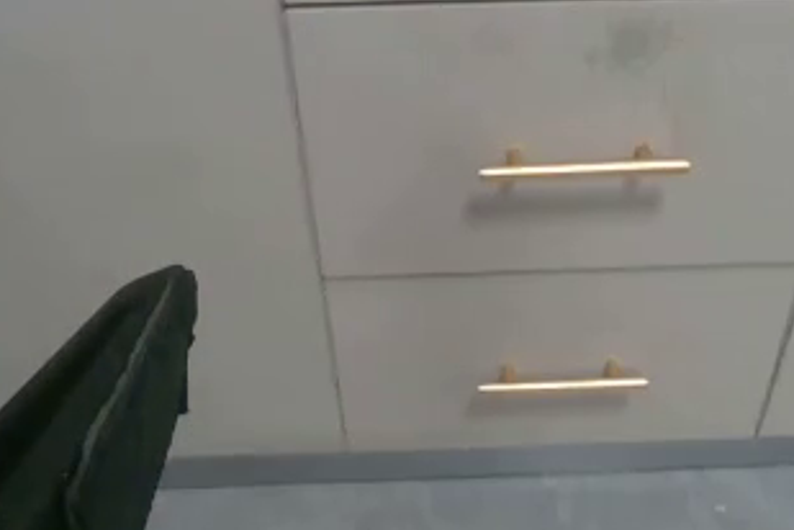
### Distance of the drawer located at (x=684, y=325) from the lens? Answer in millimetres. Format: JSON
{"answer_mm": 724}

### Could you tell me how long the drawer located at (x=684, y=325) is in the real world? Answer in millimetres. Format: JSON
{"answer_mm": 389}

